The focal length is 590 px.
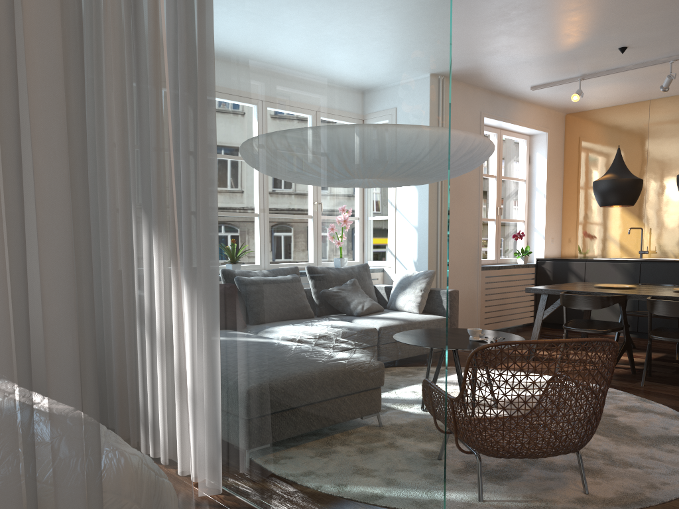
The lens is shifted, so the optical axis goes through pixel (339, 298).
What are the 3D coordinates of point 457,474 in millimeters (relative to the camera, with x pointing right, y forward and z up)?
(555, 2749, -827)

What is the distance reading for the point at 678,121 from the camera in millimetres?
6834

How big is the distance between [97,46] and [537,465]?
8.64 ft

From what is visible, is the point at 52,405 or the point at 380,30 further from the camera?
the point at 380,30

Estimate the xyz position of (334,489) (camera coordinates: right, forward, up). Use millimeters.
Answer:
(-17, 2063, -672)

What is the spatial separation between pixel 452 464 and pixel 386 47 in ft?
6.47

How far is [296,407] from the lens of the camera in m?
2.19

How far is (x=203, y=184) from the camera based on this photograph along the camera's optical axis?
2342mm

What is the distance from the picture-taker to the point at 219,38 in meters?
2.41

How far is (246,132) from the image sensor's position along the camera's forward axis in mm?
2313

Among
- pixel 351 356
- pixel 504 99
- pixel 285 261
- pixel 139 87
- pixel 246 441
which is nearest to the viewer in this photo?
pixel 139 87

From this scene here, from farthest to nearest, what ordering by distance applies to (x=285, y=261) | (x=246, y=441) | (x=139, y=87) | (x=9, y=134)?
(x=246, y=441), (x=285, y=261), (x=139, y=87), (x=9, y=134)

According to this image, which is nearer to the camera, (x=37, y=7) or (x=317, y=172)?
(x=37, y=7)

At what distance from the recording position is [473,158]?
3.11m

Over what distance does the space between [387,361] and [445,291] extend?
0.32 meters

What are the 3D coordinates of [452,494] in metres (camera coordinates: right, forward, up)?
(0.49, 2.53, -0.84)

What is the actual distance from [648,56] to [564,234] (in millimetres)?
2896

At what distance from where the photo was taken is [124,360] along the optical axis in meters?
1.03

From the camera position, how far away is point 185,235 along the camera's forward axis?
8.17 ft

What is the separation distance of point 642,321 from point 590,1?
12.4ft

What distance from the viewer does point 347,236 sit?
6.32 feet

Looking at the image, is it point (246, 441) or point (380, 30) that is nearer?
point (380, 30)

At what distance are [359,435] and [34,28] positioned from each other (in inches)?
57.8
